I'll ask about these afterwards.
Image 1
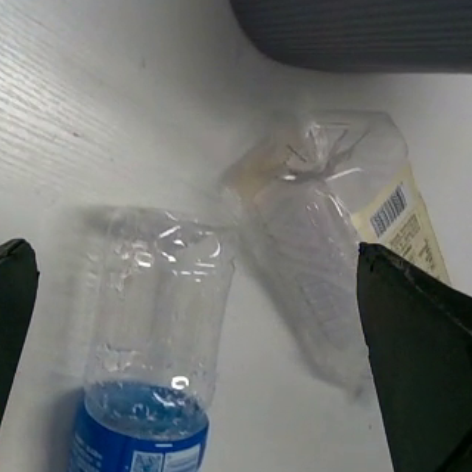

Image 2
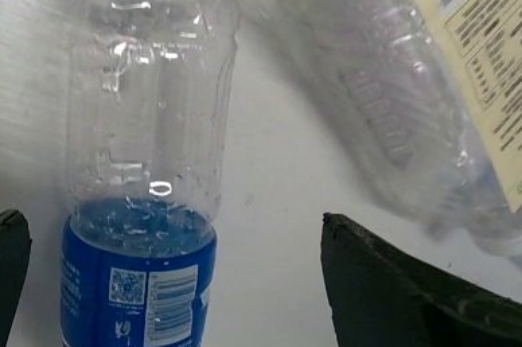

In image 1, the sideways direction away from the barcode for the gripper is left.
